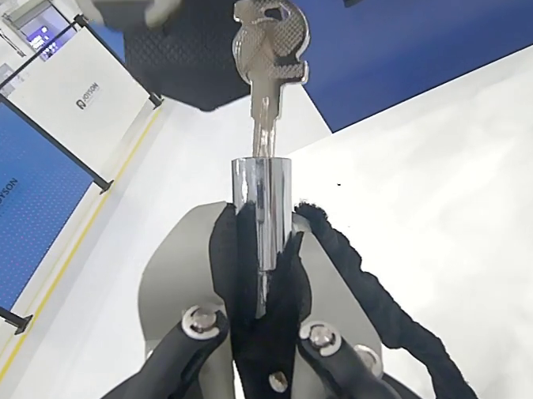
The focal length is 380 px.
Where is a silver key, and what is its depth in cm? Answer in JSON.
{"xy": [270, 41], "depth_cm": 11.0}
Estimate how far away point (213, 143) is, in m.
2.645
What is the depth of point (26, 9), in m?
4.500
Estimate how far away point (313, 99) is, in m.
0.694
